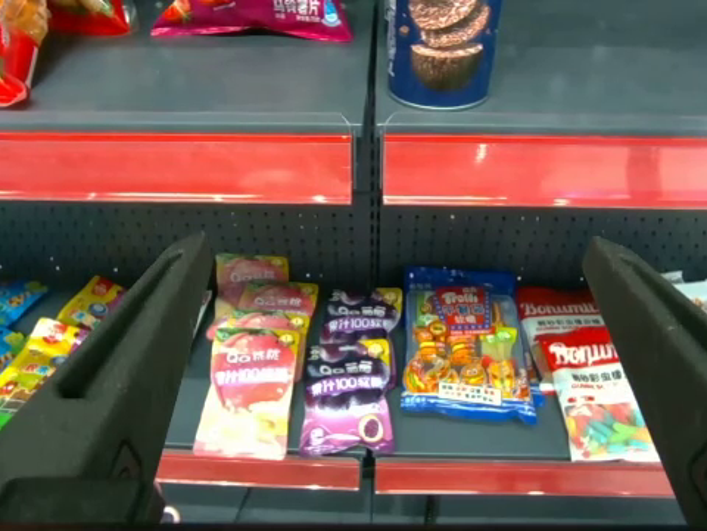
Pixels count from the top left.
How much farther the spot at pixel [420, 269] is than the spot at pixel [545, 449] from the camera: 172 millimeters.
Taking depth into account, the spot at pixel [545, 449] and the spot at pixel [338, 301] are 337 millimeters apart.
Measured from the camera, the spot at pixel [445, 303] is 671 millimeters away.
